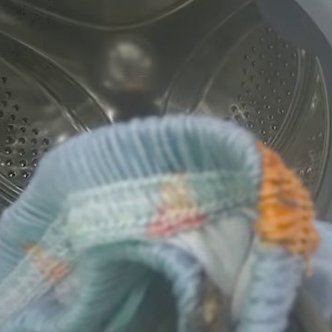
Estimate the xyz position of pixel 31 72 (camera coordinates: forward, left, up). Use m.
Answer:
(0.574, 0.160, 0.112)

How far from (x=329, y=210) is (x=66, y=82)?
0.378 meters

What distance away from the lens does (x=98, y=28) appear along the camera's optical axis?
54.8cm

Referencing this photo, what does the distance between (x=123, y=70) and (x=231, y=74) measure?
0.137 meters

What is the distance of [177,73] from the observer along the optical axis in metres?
0.578

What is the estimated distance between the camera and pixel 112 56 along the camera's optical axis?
563 mm

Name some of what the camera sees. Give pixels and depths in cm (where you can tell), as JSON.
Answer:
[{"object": "drum", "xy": [37, 83], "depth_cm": 58.0}, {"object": "garment", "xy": [167, 193]}]

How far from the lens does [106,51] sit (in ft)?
1.839

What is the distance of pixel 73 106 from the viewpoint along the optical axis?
591mm

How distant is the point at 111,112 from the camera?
0.590 m

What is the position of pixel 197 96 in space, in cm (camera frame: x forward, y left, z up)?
(59.3, -4.2, 9.0)

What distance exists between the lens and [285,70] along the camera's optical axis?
585 mm

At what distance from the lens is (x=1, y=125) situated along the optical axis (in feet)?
1.973
